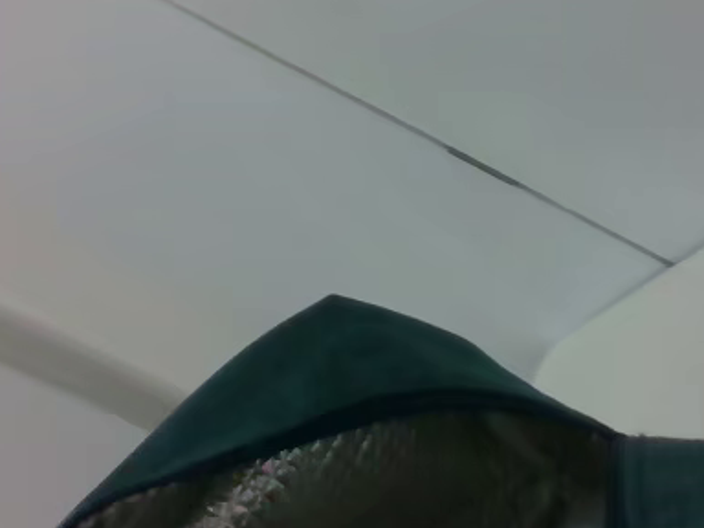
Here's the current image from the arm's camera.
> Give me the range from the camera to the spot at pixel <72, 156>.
about 75.5 centimeters
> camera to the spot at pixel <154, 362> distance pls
about 107.2 centimeters
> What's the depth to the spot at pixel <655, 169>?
about 54.0 centimeters
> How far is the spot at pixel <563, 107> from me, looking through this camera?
about 52.3 centimeters
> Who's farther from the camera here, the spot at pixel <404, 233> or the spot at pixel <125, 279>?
the spot at pixel <125, 279>
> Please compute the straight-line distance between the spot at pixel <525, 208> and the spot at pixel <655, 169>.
about 8.7 centimeters
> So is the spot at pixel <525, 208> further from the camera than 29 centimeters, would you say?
yep
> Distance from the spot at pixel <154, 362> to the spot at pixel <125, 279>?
about 17.6 centimeters
